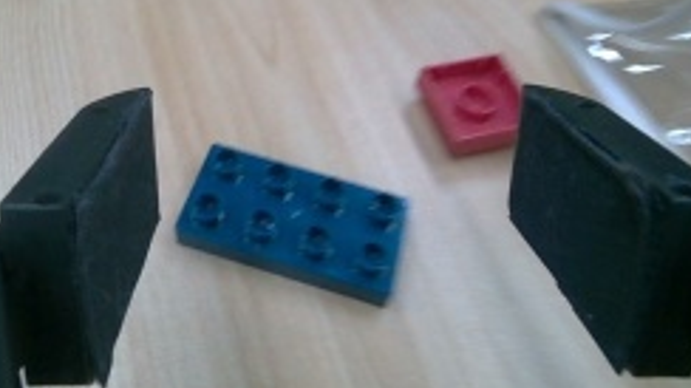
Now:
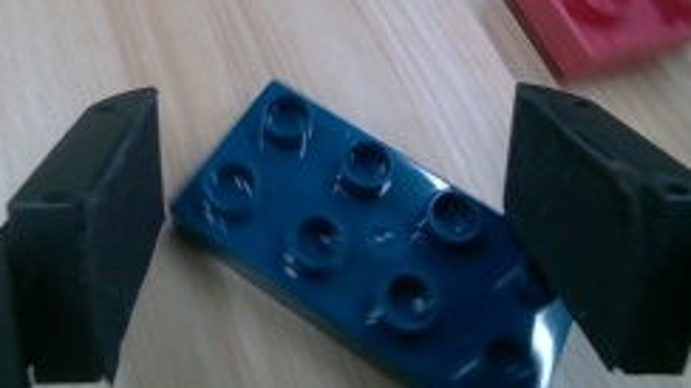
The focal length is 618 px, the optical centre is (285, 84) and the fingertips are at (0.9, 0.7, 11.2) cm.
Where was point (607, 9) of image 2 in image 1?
[476, 111]
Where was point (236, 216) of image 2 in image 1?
[211, 223]
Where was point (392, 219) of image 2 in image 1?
[300, 203]
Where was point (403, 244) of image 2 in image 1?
[308, 215]
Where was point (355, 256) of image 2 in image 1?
[284, 226]
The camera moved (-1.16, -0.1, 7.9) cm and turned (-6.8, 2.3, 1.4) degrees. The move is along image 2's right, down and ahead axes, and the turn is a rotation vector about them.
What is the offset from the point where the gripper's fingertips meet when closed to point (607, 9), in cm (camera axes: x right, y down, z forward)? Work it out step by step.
In image 1: (476, 111)
Lens distortion: small
Without the rotation = (476, 111) rotated by (6.8, -2.3, -1.4) degrees = (449, 33)
Disparity in x = 449 − 607 = -158 px
Pixels from centre = 449 − 285 = 164 px
Depth = (focal length × move right − pixels from centre × move ahead) / disparity = (618 × (-1.16) − 164 × 7.9) / (-158) = (-716.88 − 1295.6) / (-158) = -2012.48 / (-158) = 12.7 cm
Right of the camera = (x − centre x) × depth / focal length = (607 − 285) × 12.7 / 618 = 6.6 cm
Down from the camera = (y − centre y) × depth / focal length = (9 − 84) × 12.7 / 618 = -1.5 cm
From the fingertips = (right, down, depth) − fingertips = (6.6, -1.5, 12.7) − (0.9, 0.7, 11.2) = (5.7, -2.2, 1.5) cm
Between the fingers? no
